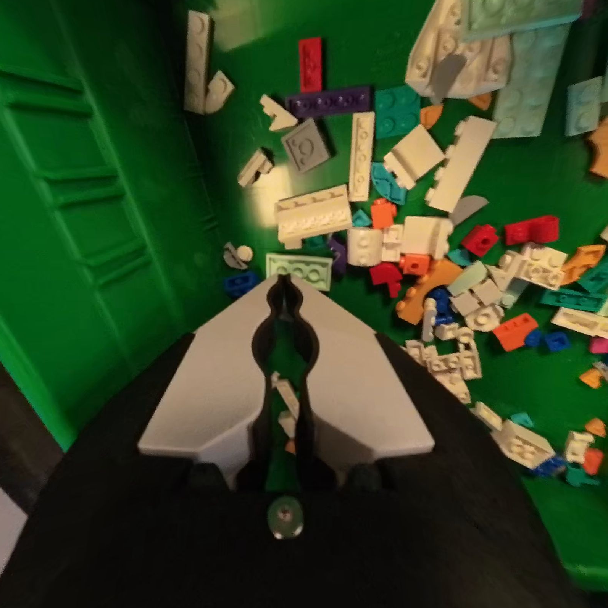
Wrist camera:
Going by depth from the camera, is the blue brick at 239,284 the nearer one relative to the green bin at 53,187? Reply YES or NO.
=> NO
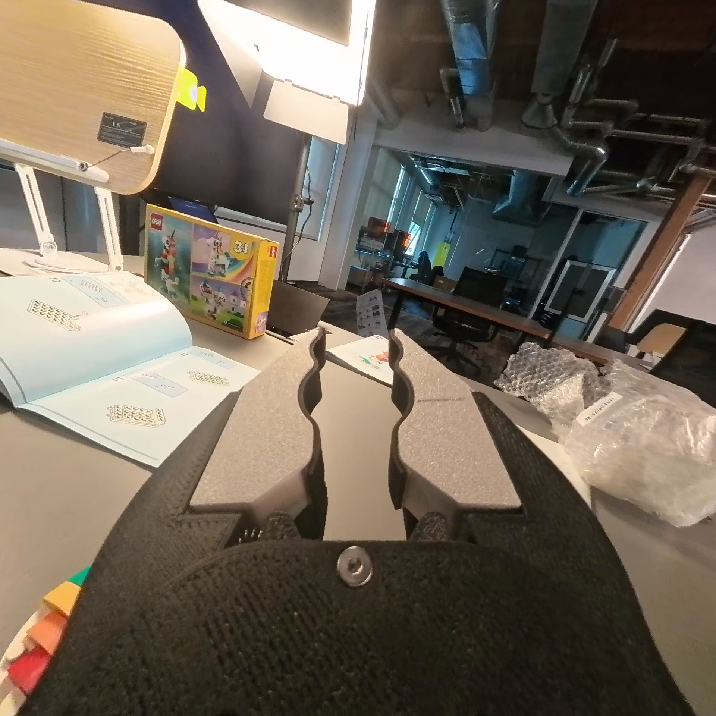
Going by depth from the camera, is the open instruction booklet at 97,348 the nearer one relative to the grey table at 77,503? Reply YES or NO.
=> NO
